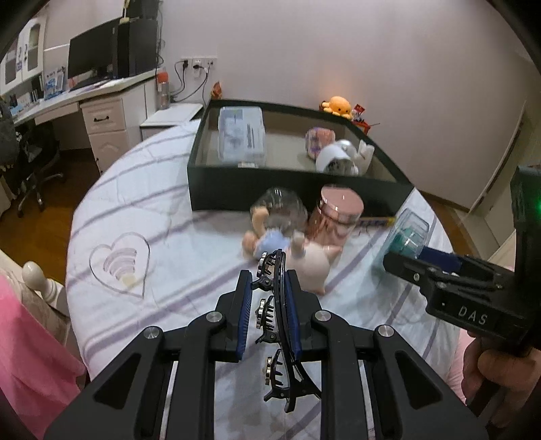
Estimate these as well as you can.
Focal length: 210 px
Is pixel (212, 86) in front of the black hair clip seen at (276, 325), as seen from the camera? No.
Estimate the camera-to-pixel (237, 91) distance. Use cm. About 118.4 cm.
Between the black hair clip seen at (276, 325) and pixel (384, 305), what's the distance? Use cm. About 12.6 cm.
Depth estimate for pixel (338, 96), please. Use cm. About 108.6 cm.
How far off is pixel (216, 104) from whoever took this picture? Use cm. About 32.3 cm.
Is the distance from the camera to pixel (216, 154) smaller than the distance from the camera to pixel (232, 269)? No.
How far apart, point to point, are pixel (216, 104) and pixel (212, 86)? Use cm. About 110.9 cm.
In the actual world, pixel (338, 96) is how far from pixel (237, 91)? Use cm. About 66.3 cm.
